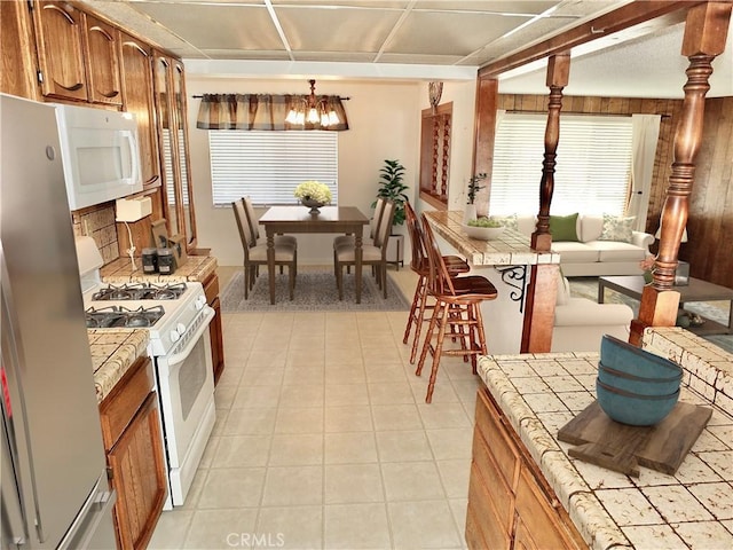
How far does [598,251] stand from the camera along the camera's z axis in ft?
19.4

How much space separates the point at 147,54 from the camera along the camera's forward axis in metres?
2.90

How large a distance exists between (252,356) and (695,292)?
380 cm

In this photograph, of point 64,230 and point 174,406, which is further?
point 174,406

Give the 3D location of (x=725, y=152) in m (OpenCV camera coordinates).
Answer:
(3.97, -1.35, 5.58)

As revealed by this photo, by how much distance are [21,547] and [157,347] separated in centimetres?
95

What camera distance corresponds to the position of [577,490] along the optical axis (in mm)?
1042

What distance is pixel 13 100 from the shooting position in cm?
102

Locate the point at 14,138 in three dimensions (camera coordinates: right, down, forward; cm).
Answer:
(-71, -27, 101)

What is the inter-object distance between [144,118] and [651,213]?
624 centimetres

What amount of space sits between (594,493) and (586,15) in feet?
7.18

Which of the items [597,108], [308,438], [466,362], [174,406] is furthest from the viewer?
[597,108]

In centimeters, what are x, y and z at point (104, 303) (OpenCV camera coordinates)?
(-117, 13, 226)

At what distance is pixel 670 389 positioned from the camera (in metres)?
1.18

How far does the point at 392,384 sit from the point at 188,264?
1514mm

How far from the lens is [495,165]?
6.40 meters

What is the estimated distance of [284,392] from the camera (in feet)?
10.7

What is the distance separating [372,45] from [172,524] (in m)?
2.82

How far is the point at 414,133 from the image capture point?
6496 mm

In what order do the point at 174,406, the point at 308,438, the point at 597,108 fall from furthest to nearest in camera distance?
1. the point at 597,108
2. the point at 308,438
3. the point at 174,406

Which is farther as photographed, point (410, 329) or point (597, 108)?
point (597, 108)

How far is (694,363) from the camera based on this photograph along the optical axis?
1.54 metres

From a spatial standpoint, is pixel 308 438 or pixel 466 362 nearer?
pixel 308 438
